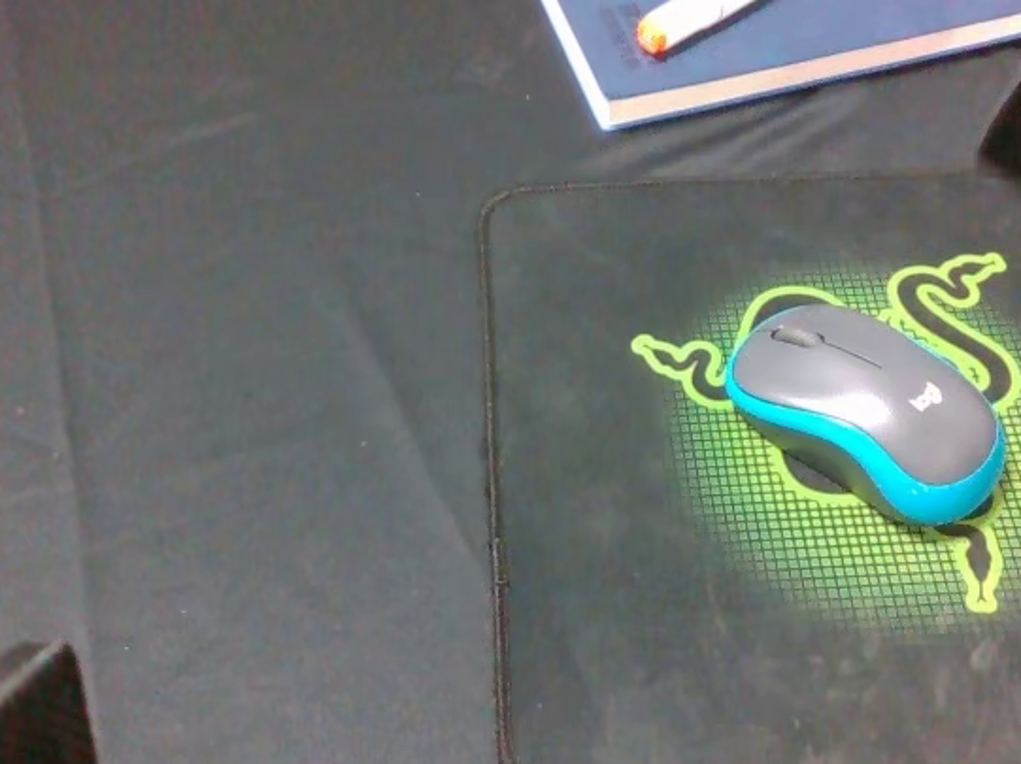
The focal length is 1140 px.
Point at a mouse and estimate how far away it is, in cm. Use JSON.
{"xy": [836, 385], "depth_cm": 36.9}
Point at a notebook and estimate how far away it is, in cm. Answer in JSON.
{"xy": [840, 25], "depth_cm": 49.8}
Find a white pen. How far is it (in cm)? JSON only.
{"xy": [727, 2], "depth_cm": 49.1}
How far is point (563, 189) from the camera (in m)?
0.46
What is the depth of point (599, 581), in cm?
37.2
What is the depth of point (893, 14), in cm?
50.3
